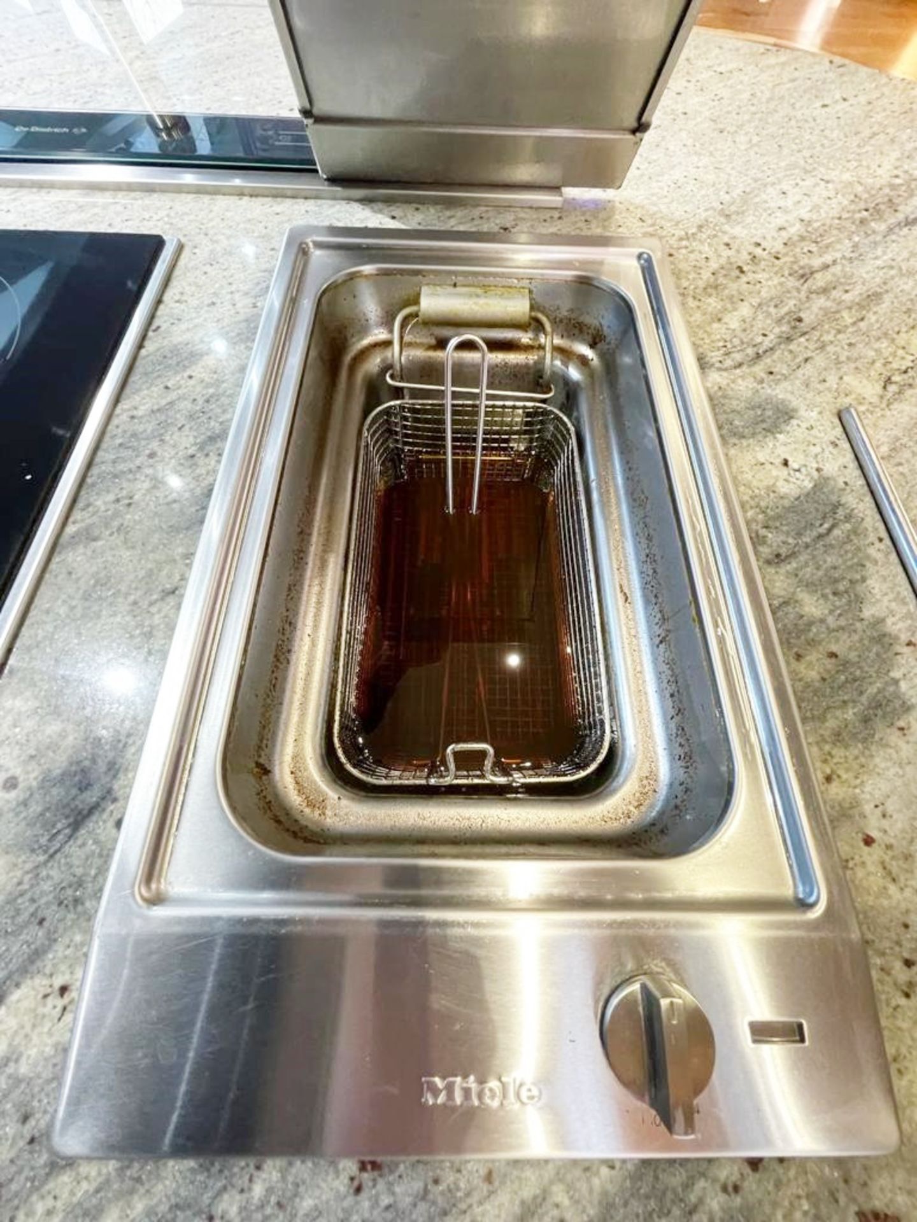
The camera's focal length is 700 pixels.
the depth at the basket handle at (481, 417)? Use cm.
around 34.9 centimeters
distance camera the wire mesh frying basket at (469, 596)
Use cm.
around 36.7 centimeters
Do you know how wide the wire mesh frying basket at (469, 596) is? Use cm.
around 12.9 centimeters
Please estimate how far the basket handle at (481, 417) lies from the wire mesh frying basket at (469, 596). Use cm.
around 9.1 centimeters
